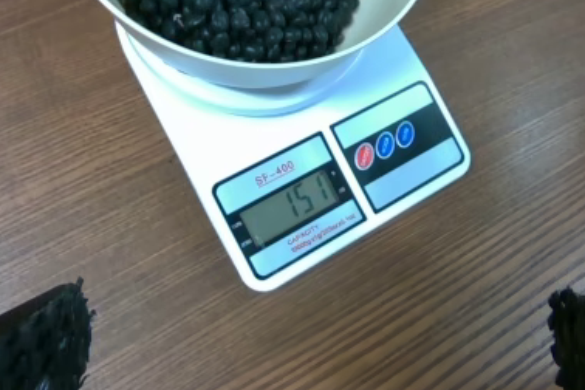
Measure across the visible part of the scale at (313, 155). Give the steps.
Actual span ≈ 14.9 cm
Edge pixels: (183, 164), (408, 43)
Span in the image = √((408 - 183)² + (164 - 43)²) = 255 px
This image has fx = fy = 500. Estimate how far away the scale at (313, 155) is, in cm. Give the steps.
Depth = focal length · actual span / span in the image = 500 · 14.9 / 255 = 29.2 cm
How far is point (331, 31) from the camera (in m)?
0.261
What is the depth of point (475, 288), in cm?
29.8
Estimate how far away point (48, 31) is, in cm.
28.4
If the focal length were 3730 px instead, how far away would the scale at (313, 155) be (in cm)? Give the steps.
Depth = focal length · actual span / span in the image = 3730 · 14.9 / 255 = 217.9 cm
